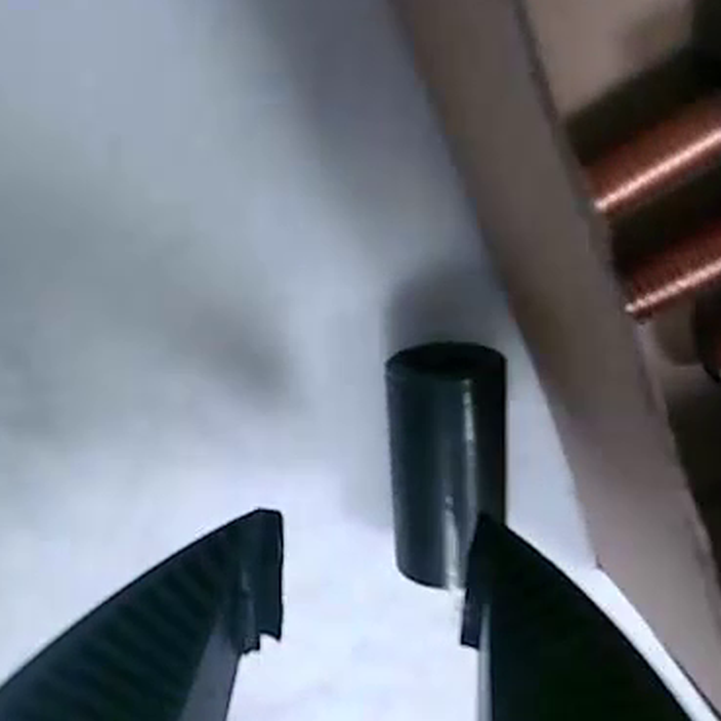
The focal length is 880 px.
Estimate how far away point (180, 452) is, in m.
0.143
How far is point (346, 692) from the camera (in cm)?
16.1
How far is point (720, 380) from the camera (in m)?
0.145
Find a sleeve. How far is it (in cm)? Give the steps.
Position in the image: (448, 464)
Opposite edges: (446, 342), (446, 587)
Apparent span = 587 − 342 = 245 px
Physical span ≈ 3.9 cm
Depth = focal length × physical span ÷ apparent span = 880 × 3.9 ÷ 245 = 14.0 cm
